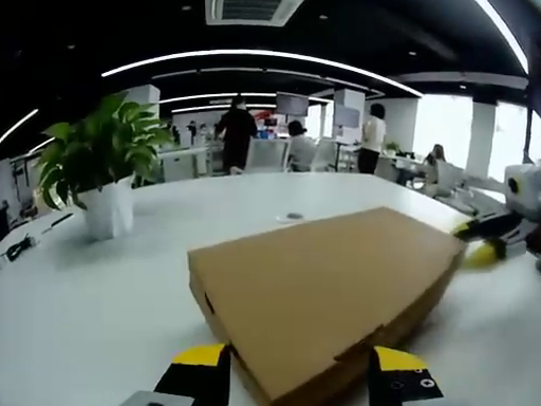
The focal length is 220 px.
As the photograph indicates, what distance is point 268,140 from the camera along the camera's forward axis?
2.096 m

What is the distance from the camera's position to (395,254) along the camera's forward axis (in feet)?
0.584

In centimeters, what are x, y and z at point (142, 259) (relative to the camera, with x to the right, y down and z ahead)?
(-23.8, 9.0, 35.3)

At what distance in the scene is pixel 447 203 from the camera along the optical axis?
6.569 ft

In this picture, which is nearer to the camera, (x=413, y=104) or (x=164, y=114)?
(x=413, y=104)

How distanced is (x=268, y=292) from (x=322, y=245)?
0.238 feet

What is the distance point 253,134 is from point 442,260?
267.8cm

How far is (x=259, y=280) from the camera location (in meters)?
0.144

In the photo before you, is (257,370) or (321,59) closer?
(257,370)

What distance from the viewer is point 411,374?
5.7cm

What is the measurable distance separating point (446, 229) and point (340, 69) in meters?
4.952

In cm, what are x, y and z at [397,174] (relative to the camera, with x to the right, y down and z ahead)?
(206.3, -54.0, 326.7)

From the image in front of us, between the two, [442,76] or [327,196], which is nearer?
[327,196]

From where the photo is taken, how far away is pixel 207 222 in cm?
50.9

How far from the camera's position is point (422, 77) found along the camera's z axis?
10.287ft

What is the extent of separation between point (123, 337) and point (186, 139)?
525.3cm

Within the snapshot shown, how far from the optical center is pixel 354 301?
4.83 inches

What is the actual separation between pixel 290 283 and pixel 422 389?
10.5 cm

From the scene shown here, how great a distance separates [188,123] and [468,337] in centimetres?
693.6

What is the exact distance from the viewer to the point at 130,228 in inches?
19.11

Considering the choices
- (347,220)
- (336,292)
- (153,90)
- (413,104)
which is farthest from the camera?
(153,90)

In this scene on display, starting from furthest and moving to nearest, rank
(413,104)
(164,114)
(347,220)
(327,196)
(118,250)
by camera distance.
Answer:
1. (164,114)
2. (413,104)
3. (327,196)
4. (118,250)
5. (347,220)

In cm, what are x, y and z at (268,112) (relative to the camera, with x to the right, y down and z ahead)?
(-10.9, -259.8, 606.4)
